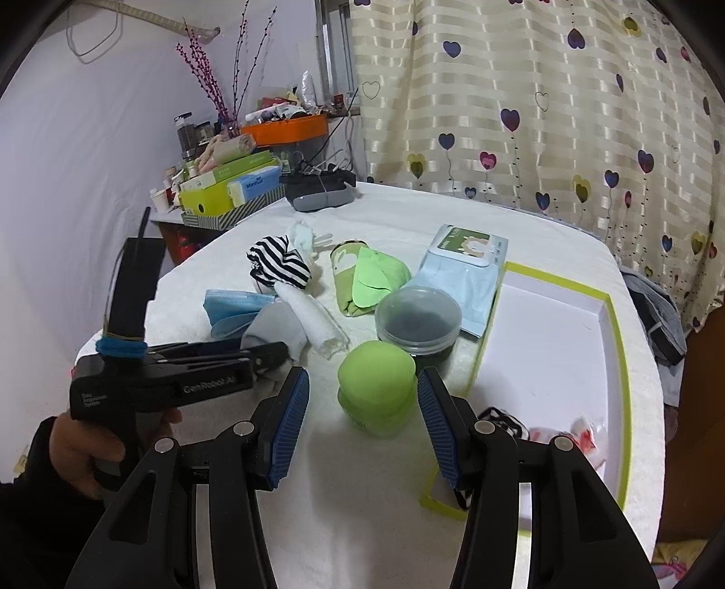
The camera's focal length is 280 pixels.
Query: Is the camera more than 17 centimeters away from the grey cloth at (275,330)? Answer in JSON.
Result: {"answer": true}
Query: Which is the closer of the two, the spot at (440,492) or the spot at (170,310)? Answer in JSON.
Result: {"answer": "spot at (440,492)"}
